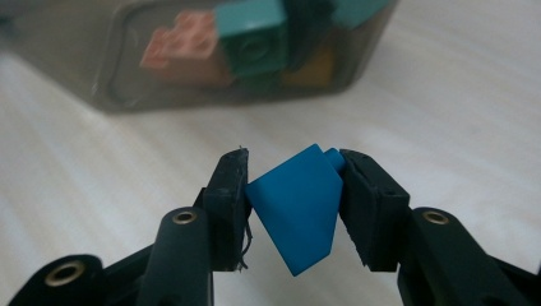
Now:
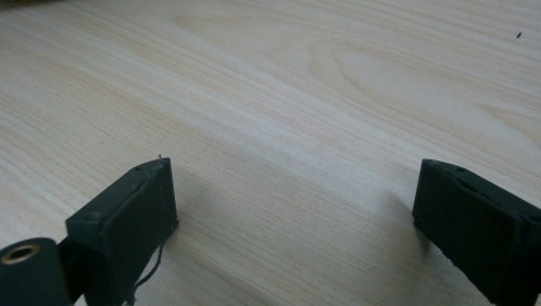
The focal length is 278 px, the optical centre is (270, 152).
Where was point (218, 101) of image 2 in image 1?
hidden
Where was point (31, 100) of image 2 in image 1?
hidden
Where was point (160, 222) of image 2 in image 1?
on the gripper
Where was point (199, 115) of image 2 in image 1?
hidden
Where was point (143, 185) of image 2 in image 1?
on the gripper
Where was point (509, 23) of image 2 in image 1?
out of view
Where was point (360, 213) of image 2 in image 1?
out of view
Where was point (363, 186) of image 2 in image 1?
out of view
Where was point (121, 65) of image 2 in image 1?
hidden
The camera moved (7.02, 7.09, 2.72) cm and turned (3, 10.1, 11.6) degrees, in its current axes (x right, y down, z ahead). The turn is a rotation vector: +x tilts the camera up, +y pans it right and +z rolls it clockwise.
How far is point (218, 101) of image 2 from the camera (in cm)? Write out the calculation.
Same point in image 1: hidden, so can't triangulate
Depth by eye: about 12.4 cm
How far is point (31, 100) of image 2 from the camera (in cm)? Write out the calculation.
Same point in image 1: hidden, so can't triangulate
Depth by eye: about 12.5 cm
